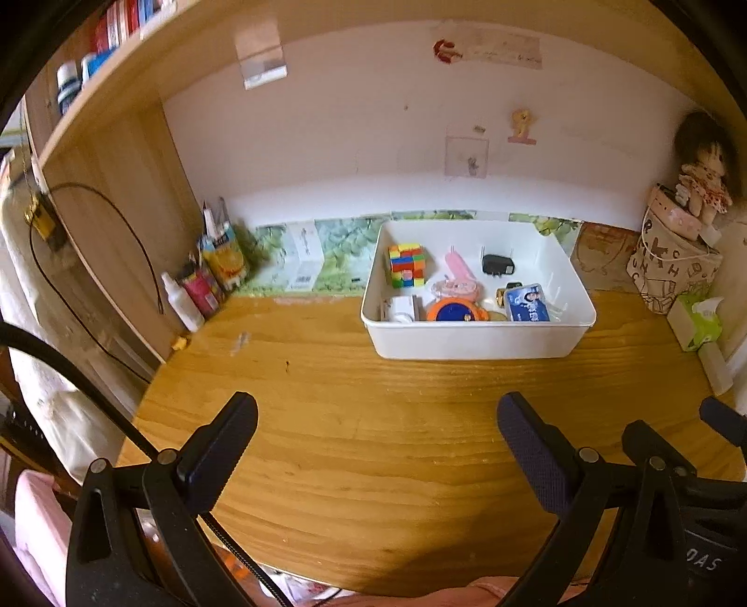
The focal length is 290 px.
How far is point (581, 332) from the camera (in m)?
0.30
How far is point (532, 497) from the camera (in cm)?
23.5
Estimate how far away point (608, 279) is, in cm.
43.8
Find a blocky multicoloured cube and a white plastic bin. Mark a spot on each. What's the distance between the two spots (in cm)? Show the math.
Blocky multicoloured cube: pixel (405, 257), depth ≈ 46.2 cm
White plastic bin: pixel (538, 256), depth ≈ 47.8 cm
Difference in the image plane ≈ 26.2 cm
Depth difference = 47.8 - 46.2 = 1.6 cm
Total distance = √(difference in the image plane² + depth difference²) = √(26.2² + 1.6²) = 26.2 cm
